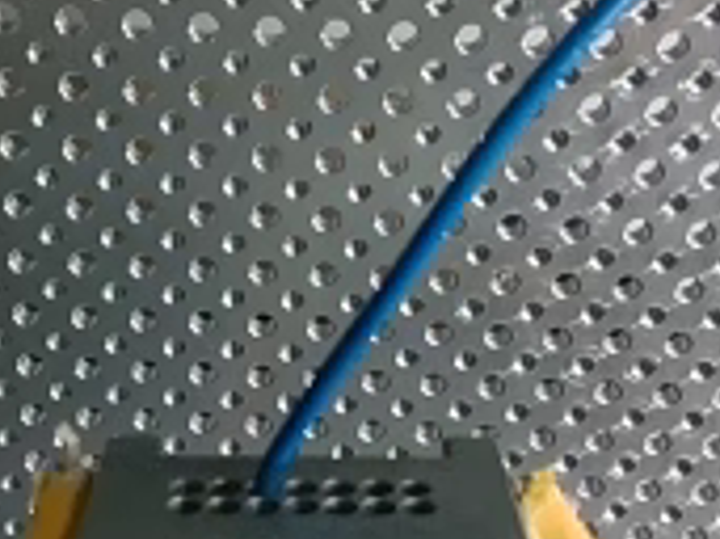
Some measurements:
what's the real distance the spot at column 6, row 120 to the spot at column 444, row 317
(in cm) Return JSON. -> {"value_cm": 15.6}
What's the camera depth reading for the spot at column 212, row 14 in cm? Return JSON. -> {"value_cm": 38.1}
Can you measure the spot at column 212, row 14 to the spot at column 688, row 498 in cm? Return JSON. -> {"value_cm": 24.2}
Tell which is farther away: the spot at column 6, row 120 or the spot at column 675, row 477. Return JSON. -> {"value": "spot at column 675, row 477"}
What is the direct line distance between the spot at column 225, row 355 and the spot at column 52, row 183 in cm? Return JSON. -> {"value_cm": 8.3}
